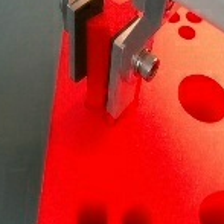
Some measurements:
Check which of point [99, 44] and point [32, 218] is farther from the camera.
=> point [32, 218]
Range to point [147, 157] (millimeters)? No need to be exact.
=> 155mm
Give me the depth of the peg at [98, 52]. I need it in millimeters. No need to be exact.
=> 140mm
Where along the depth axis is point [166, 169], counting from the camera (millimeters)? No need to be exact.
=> 152mm
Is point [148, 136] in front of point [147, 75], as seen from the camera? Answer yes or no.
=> no
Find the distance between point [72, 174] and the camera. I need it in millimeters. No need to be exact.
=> 146mm
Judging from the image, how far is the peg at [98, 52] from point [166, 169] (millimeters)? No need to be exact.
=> 69mm
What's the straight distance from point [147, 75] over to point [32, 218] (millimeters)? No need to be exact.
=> 123mm
